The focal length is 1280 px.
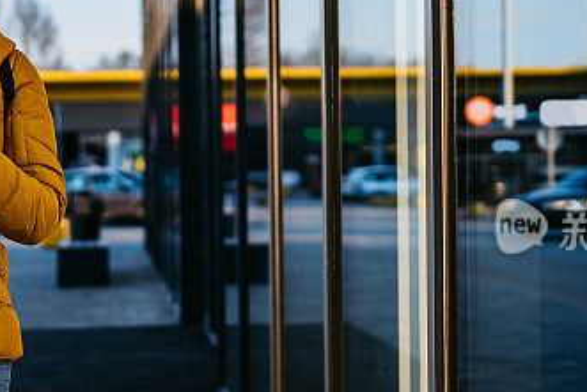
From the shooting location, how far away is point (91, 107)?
51479 millimetres

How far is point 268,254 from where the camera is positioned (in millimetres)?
5395

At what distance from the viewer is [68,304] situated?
14.2 meters

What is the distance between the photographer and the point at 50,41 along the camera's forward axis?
74.7 meters

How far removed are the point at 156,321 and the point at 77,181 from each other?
2407cm

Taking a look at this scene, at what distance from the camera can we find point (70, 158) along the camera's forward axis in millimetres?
53393

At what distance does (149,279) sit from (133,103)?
34.2m

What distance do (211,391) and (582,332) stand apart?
6.21 m

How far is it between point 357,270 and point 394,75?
2.22 feet

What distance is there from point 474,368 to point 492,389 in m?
0.08

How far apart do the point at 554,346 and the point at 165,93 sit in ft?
41.6

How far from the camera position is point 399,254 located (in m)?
3.32

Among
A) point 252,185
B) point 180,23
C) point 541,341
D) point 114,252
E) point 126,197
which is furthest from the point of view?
point 126,197

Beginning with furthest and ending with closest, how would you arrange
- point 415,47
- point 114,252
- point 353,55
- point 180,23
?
point 114,252, point 180,23, point 353,55, point 415,47

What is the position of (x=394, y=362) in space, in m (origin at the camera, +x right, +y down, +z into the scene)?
(0.27, 0.44, 3.40)

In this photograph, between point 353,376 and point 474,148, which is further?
point 353,376

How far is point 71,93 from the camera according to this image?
1942 inches

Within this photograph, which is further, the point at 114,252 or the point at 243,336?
the point at 114,252

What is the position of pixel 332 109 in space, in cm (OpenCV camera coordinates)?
(12, -27, 398)

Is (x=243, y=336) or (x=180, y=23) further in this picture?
(x=180, y=23)

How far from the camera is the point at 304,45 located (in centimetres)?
459

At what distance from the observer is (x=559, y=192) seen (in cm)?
203

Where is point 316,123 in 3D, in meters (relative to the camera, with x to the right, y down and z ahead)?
(0.08, -0.24, 4.29)
